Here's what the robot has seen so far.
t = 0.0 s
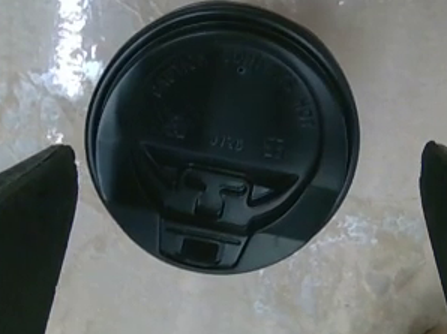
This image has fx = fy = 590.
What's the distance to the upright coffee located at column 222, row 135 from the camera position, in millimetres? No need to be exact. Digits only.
183
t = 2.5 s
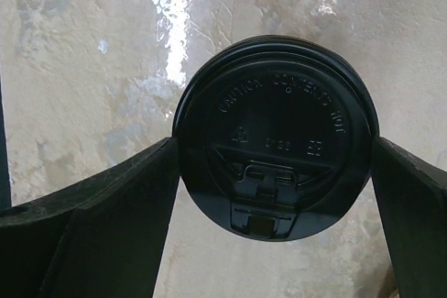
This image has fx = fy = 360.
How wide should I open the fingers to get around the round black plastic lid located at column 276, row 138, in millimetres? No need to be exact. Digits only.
81
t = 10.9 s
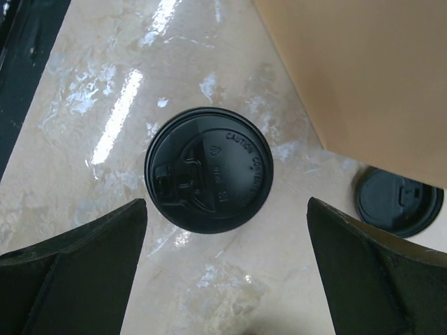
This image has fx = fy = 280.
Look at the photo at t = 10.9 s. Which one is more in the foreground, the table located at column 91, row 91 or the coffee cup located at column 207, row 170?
coffee cup
